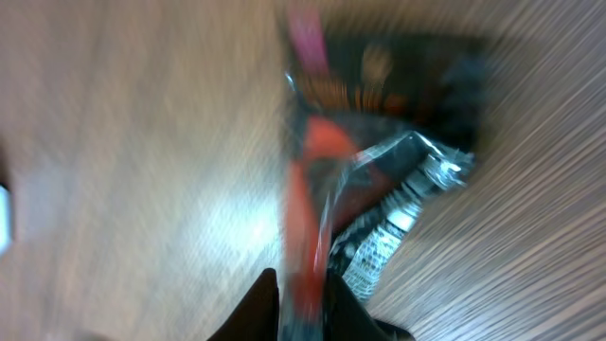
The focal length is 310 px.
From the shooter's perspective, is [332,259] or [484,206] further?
[332,259]

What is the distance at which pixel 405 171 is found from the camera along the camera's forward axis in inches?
5.12

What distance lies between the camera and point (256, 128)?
16.0 centimetres

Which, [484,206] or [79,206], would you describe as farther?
[79,206]

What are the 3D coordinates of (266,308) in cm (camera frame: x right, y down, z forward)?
(-0.8, 3.2, 7.1)

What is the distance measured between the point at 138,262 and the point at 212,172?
112mm

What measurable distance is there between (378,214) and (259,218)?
69 millimetres

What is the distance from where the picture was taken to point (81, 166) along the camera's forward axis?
0.754 ft

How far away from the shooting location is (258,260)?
18.4 centimetres

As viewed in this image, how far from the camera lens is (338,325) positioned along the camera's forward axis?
0.203 feet

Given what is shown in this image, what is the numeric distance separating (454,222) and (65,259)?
31.9 cm

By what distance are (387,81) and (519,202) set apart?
7.1cm

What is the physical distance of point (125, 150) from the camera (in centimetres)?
20.5

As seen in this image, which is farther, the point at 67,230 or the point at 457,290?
the point at 67,230

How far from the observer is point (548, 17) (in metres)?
0.104

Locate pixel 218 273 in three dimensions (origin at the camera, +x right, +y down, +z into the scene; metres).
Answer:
(-0.053, 0.068, 0.200)

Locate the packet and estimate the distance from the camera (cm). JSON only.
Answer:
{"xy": [379, 142], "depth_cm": 13.2}

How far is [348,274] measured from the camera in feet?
0.486
